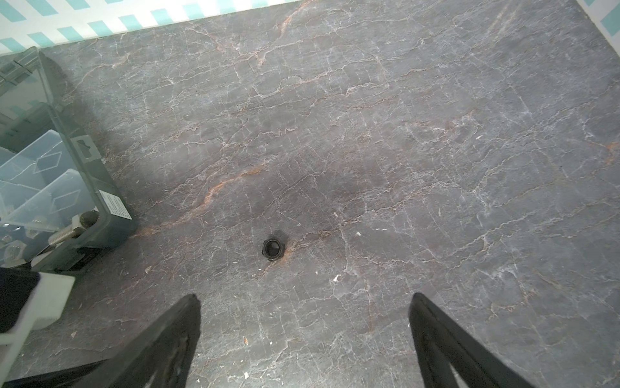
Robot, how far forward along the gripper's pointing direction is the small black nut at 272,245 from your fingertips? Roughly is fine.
The small black nut at 272,245: 0.11 m.
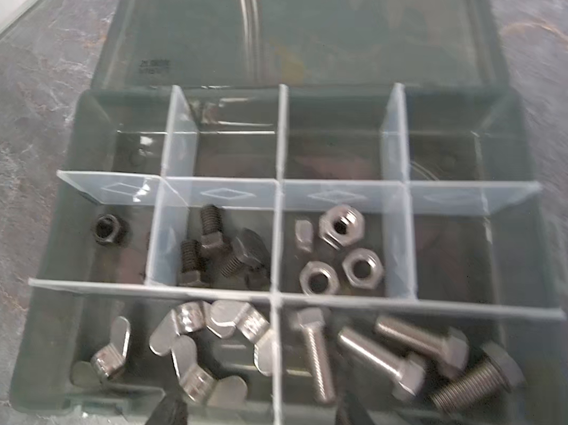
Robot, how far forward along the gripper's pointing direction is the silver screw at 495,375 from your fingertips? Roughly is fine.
The silver screw at 495,375: 0.08 m.
